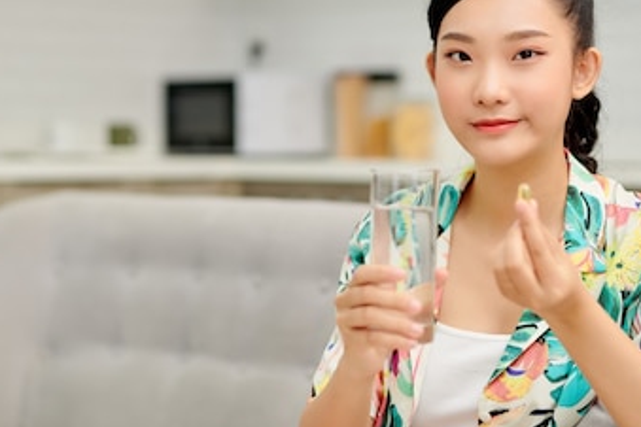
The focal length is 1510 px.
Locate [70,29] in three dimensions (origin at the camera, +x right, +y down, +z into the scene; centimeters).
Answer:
(-91, -68, 553)

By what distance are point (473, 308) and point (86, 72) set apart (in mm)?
4042

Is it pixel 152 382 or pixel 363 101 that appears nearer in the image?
pixel 152 382

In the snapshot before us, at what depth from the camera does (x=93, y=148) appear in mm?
5591

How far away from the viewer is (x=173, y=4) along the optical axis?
586 centimetres

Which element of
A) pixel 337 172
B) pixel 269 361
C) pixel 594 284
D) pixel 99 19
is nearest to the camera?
pixel 594 284

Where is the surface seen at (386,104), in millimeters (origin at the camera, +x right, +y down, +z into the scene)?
(238, -391, 5433)

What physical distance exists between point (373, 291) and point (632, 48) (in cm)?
353

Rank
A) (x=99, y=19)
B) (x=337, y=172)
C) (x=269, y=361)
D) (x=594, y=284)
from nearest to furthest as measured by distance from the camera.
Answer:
1. (x=594, y=284)
2. (x=269, y=361)
3. (x=337, y=172)
4. (x=99, y=19)

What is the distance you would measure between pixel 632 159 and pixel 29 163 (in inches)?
74.1

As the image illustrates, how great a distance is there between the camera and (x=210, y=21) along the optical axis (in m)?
6.01

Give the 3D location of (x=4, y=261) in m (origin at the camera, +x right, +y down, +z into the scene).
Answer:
(-0.59, 0.09, 2.85)

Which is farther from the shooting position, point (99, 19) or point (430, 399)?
point (99, 19)

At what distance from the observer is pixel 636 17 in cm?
483

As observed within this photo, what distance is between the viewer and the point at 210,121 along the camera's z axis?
547 cm

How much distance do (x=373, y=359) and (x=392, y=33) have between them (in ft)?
13.2

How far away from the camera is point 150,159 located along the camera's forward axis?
5.26m

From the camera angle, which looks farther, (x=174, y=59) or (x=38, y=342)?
(x=174, y=59)

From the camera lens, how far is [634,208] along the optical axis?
1.71 m

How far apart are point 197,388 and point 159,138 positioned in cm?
339

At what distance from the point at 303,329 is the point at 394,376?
0.73m

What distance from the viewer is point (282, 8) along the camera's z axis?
19.4 ft

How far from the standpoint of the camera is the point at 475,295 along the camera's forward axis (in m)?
1.75
